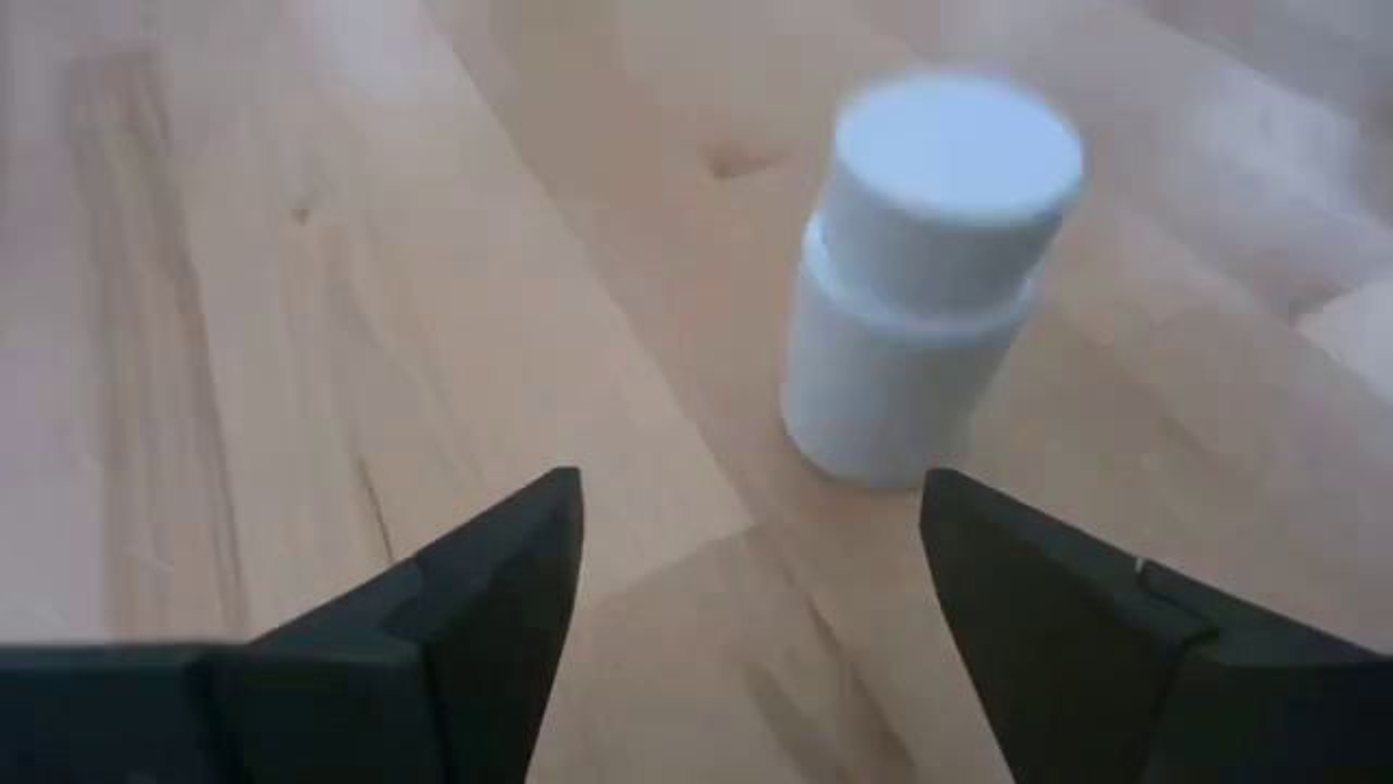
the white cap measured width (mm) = 37
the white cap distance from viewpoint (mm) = 110
